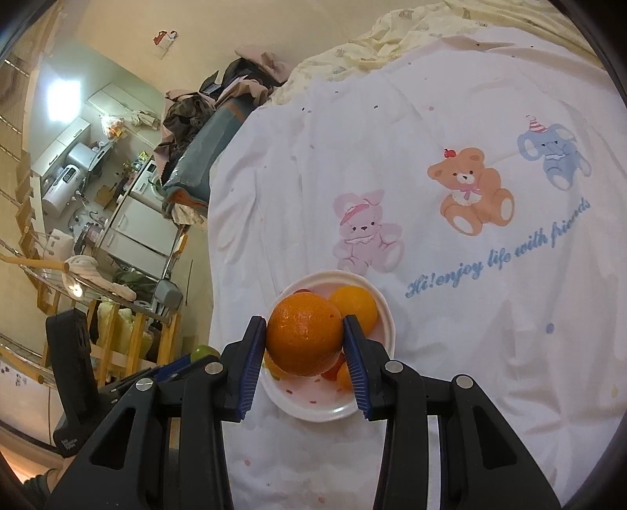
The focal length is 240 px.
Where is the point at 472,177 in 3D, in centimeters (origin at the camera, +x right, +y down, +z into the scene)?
(22.2, -11.1, 24.9)

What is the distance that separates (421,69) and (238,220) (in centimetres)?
58.3

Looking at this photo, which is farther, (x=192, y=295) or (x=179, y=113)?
(x=192, y=295)

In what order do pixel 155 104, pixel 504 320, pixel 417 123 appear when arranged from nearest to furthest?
1. pixel 504 320
2. pixel 417 123
3. pixel 155 104

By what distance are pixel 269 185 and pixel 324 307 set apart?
1.563 ft

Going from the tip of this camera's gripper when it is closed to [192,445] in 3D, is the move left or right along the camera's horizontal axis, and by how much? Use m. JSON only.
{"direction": "left", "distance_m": 0.029}

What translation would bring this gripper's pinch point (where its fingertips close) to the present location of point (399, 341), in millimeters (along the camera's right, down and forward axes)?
(105, 53, 115)

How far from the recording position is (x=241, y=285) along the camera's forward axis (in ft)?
1.417

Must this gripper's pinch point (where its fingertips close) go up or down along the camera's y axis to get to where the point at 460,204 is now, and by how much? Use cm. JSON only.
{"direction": "up", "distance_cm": 10.7}

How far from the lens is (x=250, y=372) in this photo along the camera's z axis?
82 millimetres

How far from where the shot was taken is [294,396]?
28.2cm

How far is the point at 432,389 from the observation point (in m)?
0.064

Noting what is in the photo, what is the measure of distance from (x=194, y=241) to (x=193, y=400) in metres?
2.358

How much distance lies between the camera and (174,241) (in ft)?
8.102

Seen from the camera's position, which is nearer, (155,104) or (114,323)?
(114,323)

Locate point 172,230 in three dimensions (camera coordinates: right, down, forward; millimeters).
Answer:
(-1526, -354, 2492)

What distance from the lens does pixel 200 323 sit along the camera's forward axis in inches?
58.20

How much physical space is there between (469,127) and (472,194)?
0.446 ft

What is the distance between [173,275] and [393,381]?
8.223 feet

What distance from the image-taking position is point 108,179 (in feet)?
7.329

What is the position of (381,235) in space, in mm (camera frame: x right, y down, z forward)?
(104, -34, 316)

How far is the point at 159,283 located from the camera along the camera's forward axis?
1847 mm

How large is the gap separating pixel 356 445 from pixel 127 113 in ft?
11.541

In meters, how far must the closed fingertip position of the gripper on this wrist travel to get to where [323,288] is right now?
0.204

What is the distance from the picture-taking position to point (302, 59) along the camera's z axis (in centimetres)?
100.1

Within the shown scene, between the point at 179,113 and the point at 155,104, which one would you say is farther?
the point at 155,104

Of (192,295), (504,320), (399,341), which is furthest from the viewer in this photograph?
(192,295)
